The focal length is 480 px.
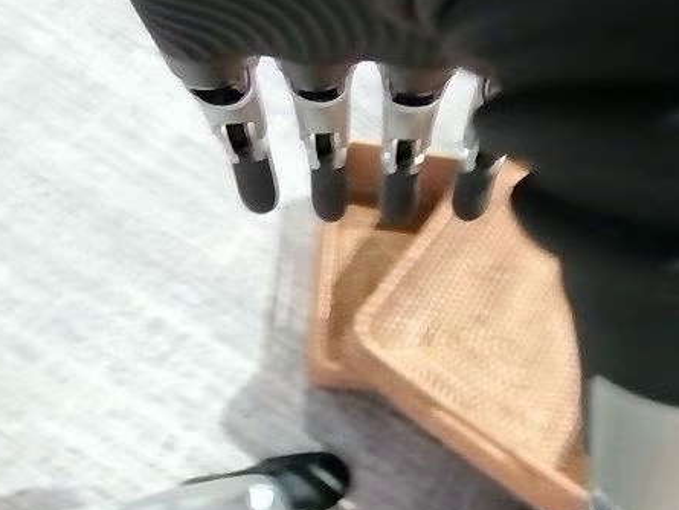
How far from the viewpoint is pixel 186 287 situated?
0.600 meters

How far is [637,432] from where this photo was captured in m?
0.059

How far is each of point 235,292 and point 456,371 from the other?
0.964ft

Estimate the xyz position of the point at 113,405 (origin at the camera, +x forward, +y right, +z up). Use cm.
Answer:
(53.4, -25.8, -17.2)

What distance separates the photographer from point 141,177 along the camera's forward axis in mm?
651

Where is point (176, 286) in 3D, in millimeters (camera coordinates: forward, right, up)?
(599, -205, -40)

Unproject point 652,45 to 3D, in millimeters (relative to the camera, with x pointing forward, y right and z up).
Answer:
(43, 27, 18)

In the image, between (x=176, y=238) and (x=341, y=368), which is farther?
(x=176, y=238)

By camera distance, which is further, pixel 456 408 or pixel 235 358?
pixel 235 358

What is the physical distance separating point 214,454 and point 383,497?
0.203 m

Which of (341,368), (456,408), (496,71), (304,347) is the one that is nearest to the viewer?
(496,71)

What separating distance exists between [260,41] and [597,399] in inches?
3.23

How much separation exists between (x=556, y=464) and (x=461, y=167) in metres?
0.411

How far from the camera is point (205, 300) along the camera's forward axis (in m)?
0.597

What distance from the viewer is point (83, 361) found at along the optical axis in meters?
0.550

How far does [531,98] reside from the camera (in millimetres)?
54

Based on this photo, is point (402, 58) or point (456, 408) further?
point (456, 408)

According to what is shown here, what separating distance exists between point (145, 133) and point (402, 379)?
1.653 feet

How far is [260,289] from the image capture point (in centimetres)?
61.1

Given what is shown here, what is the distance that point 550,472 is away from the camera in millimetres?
353

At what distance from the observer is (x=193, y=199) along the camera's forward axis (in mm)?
649

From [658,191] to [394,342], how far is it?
446 millimetres

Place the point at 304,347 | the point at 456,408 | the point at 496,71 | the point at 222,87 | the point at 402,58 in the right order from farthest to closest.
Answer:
the point at 304,347 > the point at 456,408 > the point at 222,87 > the point at 402,58 > the point at 496,71
